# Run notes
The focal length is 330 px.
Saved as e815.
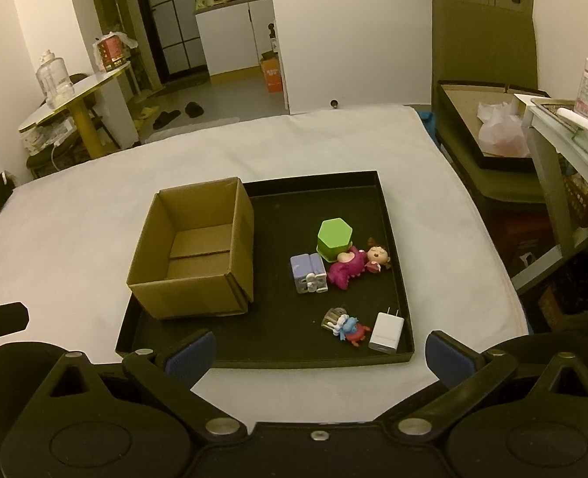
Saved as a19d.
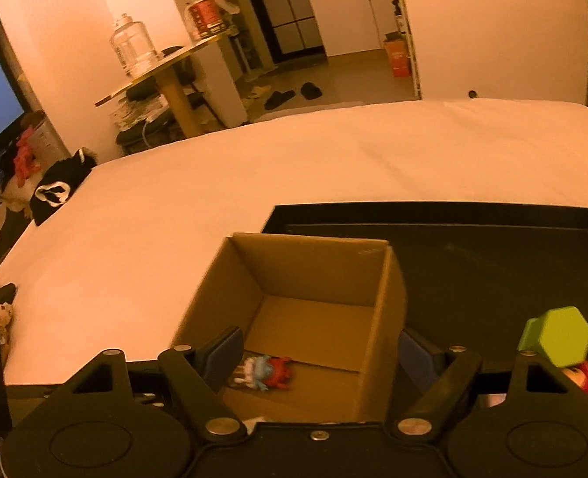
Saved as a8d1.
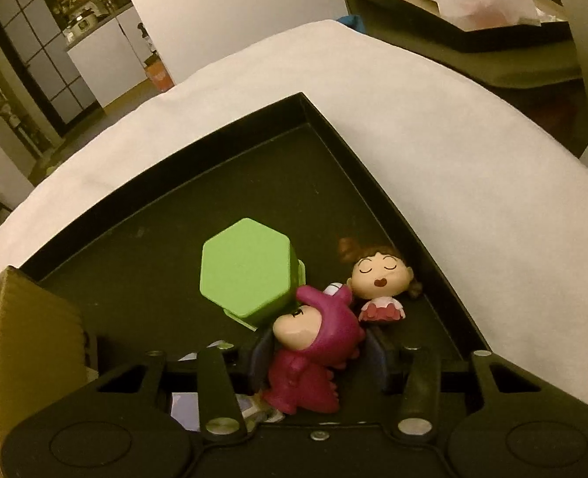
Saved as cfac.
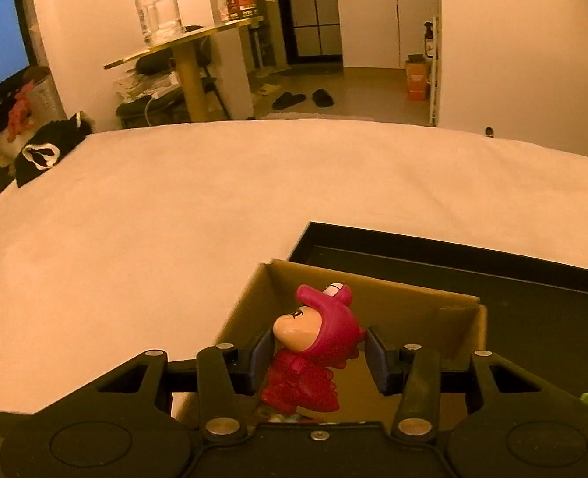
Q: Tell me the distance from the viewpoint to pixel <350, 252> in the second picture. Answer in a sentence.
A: I'd estimate 25.6 cm.
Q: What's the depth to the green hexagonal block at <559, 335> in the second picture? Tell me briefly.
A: Depth: 17.7 cm.
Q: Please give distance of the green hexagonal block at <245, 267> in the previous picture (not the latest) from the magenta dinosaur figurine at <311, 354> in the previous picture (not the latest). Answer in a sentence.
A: The distance is about 5.4 cm.
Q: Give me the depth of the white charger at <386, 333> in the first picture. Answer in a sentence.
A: I'd estimate 38.2 cm.
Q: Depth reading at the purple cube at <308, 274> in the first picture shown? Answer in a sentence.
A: It's 43.2 cm away.
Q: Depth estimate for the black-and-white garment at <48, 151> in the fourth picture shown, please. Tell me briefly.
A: Around 84.9 cm.
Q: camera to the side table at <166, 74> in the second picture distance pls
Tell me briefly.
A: About 99.0 cm from the camera.
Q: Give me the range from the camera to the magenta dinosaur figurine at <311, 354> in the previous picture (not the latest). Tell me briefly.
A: 12.2 cm from the camera.
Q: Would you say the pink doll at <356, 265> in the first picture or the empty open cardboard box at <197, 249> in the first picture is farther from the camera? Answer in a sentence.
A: The empty open cardboard box, it's more distant.
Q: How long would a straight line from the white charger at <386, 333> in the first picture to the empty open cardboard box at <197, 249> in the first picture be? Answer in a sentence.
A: I get 33.1 cm.
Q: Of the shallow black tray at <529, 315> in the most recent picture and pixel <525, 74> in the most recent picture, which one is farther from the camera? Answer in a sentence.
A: Pixel <525, 74> in the most recent picture is farther.
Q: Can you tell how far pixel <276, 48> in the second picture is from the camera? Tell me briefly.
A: Roughly 297.2 cm.
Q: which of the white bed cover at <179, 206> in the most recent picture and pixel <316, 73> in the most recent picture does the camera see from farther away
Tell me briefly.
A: Pixel <316, 73> in the most recent picture, I'd say.
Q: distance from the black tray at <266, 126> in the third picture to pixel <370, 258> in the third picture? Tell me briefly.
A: Roughly 17.3 cm in a straight line.
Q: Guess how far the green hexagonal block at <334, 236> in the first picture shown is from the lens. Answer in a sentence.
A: I'd estimate 45.9 cm.
